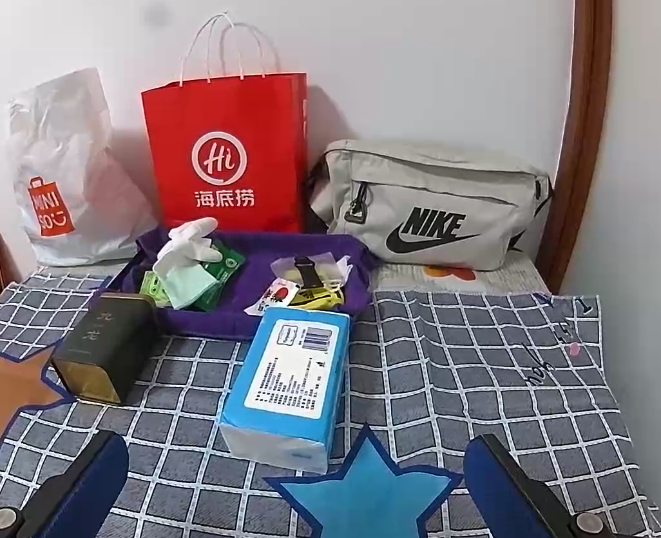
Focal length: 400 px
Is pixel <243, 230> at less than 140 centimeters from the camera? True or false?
true

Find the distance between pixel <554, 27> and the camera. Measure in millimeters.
Pixel <554, 27> sits about 527 millimeters away.

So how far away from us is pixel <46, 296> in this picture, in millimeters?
511 millimeters or so.

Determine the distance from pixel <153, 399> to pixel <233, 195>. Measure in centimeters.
The distance is about 33.3 centimeters.

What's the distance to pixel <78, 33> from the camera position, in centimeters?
Its depth is about 53.2 centimeters.

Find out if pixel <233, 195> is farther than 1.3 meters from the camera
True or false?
false

